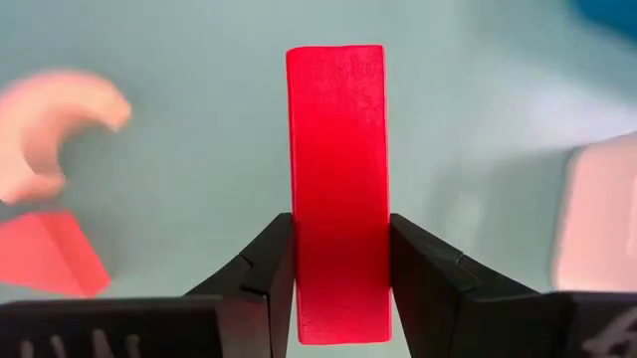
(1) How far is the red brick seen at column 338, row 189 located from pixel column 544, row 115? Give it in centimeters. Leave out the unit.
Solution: 22.2
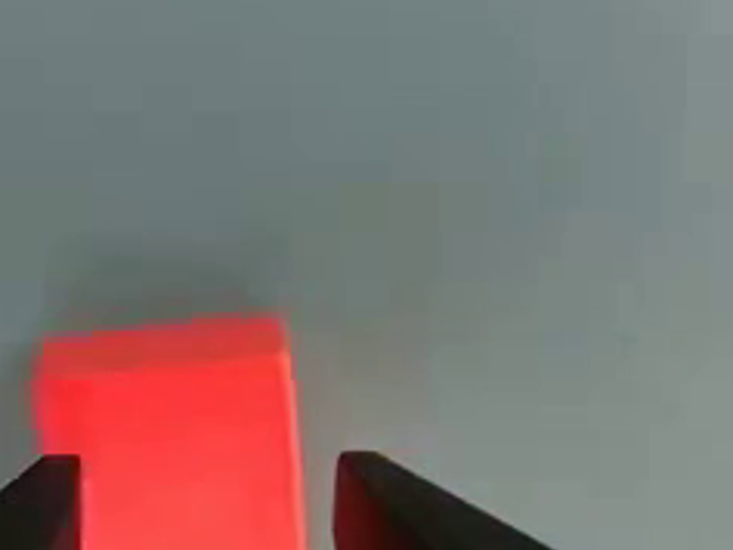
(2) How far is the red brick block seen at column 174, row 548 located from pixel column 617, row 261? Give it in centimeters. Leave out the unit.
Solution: 6.5
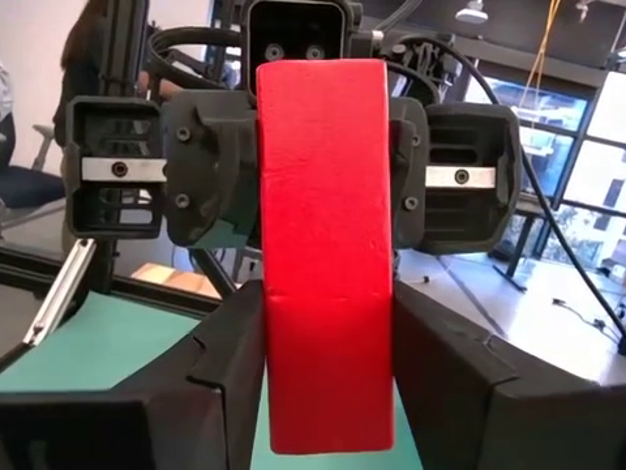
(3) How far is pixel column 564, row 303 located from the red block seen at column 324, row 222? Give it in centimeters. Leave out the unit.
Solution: 429.0
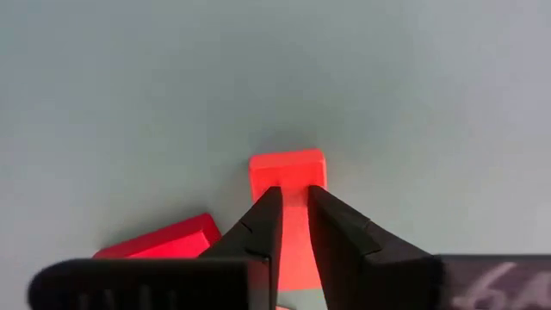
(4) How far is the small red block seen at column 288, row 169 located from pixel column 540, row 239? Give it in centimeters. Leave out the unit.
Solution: 12.3
